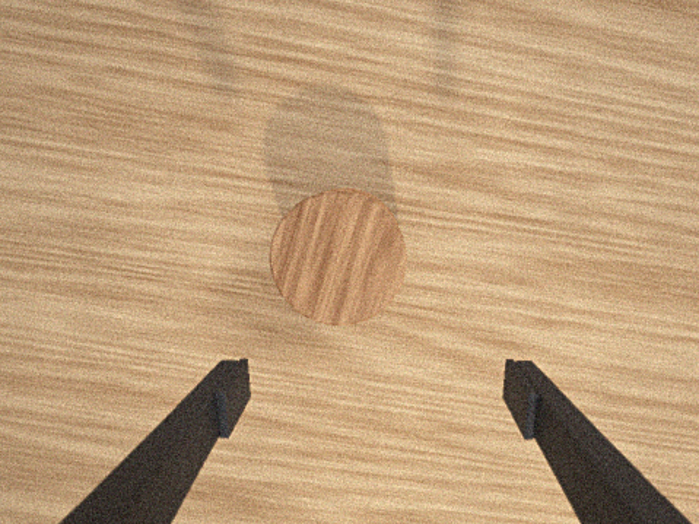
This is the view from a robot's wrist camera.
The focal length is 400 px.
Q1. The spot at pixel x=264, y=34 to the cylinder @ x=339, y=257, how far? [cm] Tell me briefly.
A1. 10.9cm

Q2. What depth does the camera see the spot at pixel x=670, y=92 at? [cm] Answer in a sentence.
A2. The depth is 17.6cm.

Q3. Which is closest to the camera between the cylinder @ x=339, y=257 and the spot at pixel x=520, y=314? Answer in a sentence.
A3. Pretty sure it's the cylinder @ x=339, y=257.

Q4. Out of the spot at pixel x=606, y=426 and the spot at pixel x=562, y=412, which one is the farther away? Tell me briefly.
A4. The spot at pixel x=606, y=426, I'd say.

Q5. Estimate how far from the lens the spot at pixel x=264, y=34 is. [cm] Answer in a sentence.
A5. The depth is 18.5cm.

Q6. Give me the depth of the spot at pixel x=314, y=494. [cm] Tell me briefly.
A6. About 23.4cm.

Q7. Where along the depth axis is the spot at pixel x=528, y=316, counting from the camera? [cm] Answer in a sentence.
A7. The camera is 20.3cm from the spot at pixel x=528, y=316.

